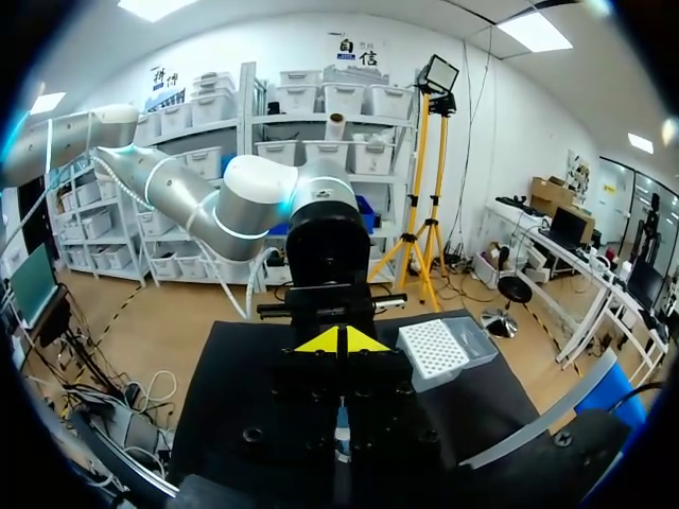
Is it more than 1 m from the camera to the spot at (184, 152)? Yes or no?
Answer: yes
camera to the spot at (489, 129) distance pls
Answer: 1.85 m from the camera.
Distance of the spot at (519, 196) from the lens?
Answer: Roughly 2.25 m.
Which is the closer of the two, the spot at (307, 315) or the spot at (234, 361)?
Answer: The spot at (307, 315) is the nearer one.
